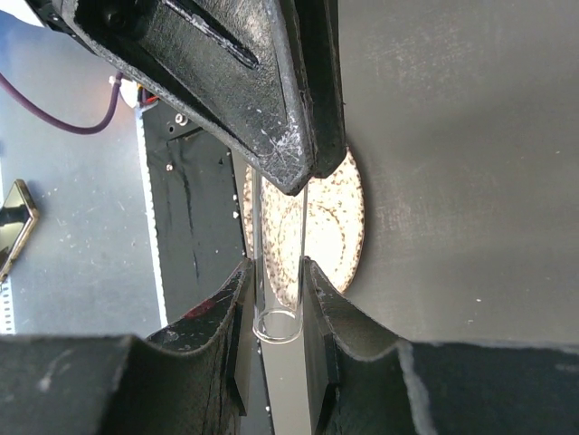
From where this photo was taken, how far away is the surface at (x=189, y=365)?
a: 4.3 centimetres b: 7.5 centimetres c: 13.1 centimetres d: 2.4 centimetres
a: 4.3 centimetres
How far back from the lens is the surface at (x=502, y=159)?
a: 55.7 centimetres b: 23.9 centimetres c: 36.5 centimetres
b: 23.9 centimetres
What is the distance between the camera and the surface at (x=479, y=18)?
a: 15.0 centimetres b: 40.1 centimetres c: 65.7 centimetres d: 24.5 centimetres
d: 24.5 centimetres
